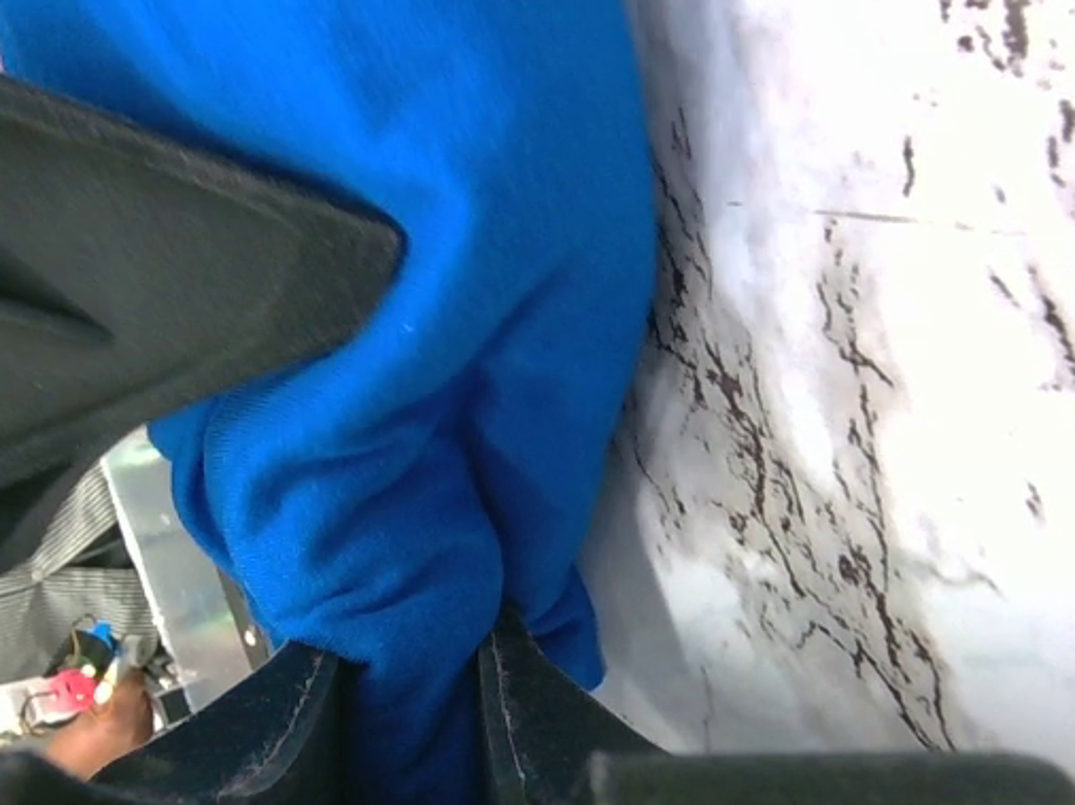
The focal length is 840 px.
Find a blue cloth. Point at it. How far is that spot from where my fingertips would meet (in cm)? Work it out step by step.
Where the fingertips would meet: pixel (422, 609), depth ~ 14.9 cm
Blue cloth: pixel (391, 489), depth ~ 11.1 cm
Ahead = object depth - fingertip depth = 11.1 - 14.9 = -3.8 cm
Right of the fingertips ~ -0.2 cm
Down from the fingertips ~ -2.1 cm
Distance = sqrt(ahead**2 + right**2 + down**2) = sqrt((-3.8)**2 + (-0.2)**2 + (-2.1)**2) = 4.3 cm
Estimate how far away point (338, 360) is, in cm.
10.0
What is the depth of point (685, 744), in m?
0.137
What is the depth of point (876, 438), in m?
0.089
